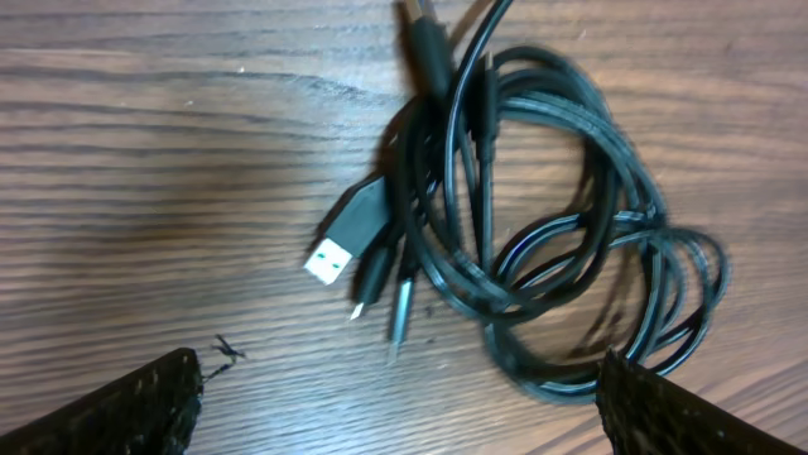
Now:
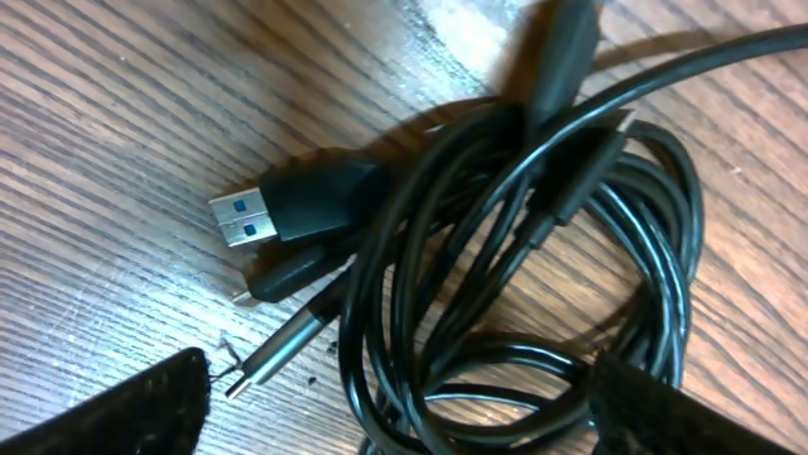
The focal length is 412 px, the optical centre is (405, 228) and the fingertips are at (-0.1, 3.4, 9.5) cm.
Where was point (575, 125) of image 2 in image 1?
[463, 83]
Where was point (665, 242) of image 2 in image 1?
[572, 104]
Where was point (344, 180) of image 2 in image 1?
[367, 200]
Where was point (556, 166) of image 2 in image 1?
[471, 110]
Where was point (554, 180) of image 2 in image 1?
[475, 117]
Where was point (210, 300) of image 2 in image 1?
[337, 330]
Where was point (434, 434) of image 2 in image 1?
[523, 299]
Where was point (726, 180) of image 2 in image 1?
[581, 45]
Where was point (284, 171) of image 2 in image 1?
[329, 220]
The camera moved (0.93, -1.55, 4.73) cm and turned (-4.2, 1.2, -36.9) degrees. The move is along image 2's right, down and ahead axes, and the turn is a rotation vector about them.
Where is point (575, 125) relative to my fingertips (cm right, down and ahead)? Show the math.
Same point in image 1: (463, 83)
Lens distortion: small
With the camera's turn undone = (463, 83) rotated by (4.2, -1.2, 36.9) degrees = (542, 114)
Shift in x = 542 - 575 = -33 px
Pixels from centre = 542 - 405 = 137 px
Depth = (focal length * move right - pixels from centre * move ahead) / shift = (412 * 0.93 - 137 * 4.73) / (-33) = (383.16 - 648.01) / (-33) = -264.85 / (-33) = 8.0 cm
Right of the camera = (x - centre x) * depth / focal length = (575 - 405) * 8.0 / 412 = 3.3 cm
Down from the camera = (y - centre y) * depth / focal length = (125 - 228) * 8.0 / 412 = -2.0 cm
Offset = (right, down, depth) - fingertips = (3.3, -2.0, 8.0) - (-0.1, 3.4, 9.5) = (3.4, -5.4, -1.5) cm
Between the fingers? no
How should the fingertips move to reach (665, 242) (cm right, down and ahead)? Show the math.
Same point in image 1: (572, 104)
Lens distortion: small
With the camera's turn undone = (572, 104) rotated by (4.2, -1.2, 36.9) degrees = (615, 198)
Shift in x = 615 - 665 = -50 px
Pixels from centre = 615 - 405 = 210 px
Depth = (focal length * move right - pixels from centre * move ahead) / shift = (412 * 0.93 - 210 * 4.73) / (-50) = (383.16 - 993.3) / (-50) = -610.14 / (-50) = 12.2 cm
Right of the camera = (x - centre x) * depth / focal length = (665 - 405) * 12.2 / 412 = 7.7 cm
Down from the camera = (y - centre y) * depth / focal length = (242 - 228) * 12.2 / 412 = 0.4 cm
Offset = (right, down, depth) - fingertips = (7.7, 0.4, 12.2) - (-0.1, 3.4, 9.5) = (7.8, -3.0, 2.7) cm
Between the fingers? no
